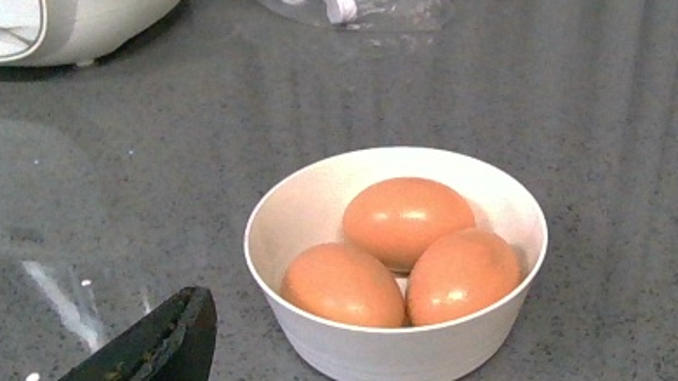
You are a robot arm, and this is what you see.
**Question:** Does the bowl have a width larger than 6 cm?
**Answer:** yes

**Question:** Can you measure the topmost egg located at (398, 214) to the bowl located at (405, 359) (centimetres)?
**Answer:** around 7.1 cm

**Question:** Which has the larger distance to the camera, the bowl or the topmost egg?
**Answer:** the topmost egg

